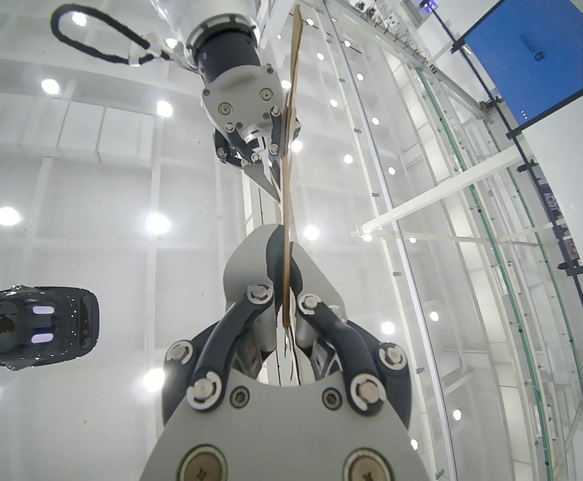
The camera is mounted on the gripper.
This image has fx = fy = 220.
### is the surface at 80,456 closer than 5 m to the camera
Yep

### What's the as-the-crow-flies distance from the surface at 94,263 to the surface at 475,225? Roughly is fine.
7.7 m

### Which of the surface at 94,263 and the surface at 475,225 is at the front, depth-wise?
The surface at 94,263

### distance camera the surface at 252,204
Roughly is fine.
5.3 m

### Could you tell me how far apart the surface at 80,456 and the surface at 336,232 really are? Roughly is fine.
5.2 m

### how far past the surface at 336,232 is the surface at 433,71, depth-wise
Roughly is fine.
0.8 m

